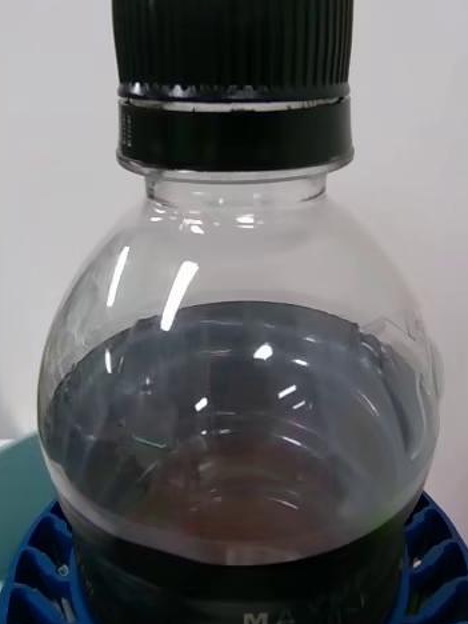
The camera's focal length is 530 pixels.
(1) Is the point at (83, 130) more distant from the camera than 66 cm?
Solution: nope
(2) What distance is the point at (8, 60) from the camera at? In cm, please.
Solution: 43.3 cm
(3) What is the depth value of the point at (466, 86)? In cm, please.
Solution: 20.1 cm
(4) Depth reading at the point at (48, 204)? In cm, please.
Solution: 46.3 cm
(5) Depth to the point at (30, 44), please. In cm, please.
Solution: 40.1 cm
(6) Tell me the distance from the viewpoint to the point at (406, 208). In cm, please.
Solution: 23.4 cm
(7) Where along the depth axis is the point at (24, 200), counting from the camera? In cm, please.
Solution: 49.4 cm
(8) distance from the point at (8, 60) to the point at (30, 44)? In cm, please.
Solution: 4.4 cm
